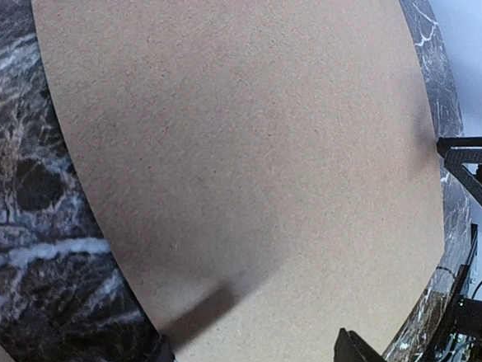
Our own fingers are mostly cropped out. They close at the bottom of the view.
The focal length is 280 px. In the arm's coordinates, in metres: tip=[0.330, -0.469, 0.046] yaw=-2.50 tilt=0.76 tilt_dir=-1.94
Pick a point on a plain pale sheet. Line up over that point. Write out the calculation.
Plain pale sheet: pixel (250, 139)
Spot straight below the gripper: (222, 327)
Offset right in the image ~ 0.015 m
Offset up in the image ~ 0.077 m
Image right, in the arm's axes = (cos(yaw), sin(yaw)) = (cos(-2.50), sin(-2.50)) = (-0.801, -0.598)
Image up, in the arm's axes = (-sin(yaw), cos(yaw)) = (0.598, -0.801)
Move = offset right * image right + offset up * image up = 0.015 * (-0.801, -0.598) + 0.077 * (0.598, -0.801) = (0.034, -0.071) m
New position = tip + move = (0.330, -0.469) + (0.034, -0.071) = (0.364, -0.540) m
Length of the move = sqrt(0.034**2 + (-0.071)**2) = 0.079 m
Lined up before moving (within 0.02 m)? 0.079 >= 0.02, so no
